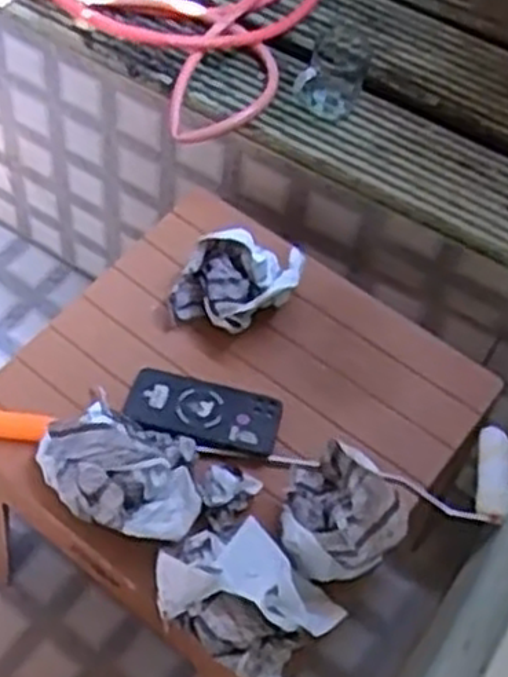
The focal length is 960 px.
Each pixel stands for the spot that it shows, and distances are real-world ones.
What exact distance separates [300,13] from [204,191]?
10.83 inches

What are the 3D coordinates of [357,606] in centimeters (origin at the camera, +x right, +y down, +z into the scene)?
(15.5, 41.1, 149.8)

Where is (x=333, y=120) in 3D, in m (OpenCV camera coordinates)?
(0.099, -0.276, 1.226)

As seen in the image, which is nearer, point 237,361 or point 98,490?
point 98,490

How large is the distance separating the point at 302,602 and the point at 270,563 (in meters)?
0.054

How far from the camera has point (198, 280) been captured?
1.133m

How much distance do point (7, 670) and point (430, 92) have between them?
99.9 centimetres

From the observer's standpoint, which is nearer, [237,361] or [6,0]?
[237,361]

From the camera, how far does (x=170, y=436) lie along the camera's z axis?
104.6 cm

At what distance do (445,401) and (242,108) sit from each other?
44.6 cm

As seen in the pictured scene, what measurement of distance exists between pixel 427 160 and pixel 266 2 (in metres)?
0.322

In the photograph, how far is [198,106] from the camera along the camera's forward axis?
4.067 feet

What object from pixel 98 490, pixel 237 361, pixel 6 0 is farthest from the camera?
pixel 6 0

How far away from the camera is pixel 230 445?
41.94 inches

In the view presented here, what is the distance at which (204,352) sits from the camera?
1.150 m

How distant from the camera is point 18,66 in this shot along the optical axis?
1376mm

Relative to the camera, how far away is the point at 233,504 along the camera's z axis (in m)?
1.018

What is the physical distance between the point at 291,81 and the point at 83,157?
1.333 ft

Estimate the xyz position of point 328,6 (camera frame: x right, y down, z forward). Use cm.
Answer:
(9.8, -45.0, 131.1)

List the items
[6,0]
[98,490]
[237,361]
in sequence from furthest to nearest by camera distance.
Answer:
[6,0] > [237,361] > [98,490]

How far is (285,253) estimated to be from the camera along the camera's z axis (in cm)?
113.5

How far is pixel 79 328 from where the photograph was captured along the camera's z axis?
1.126m
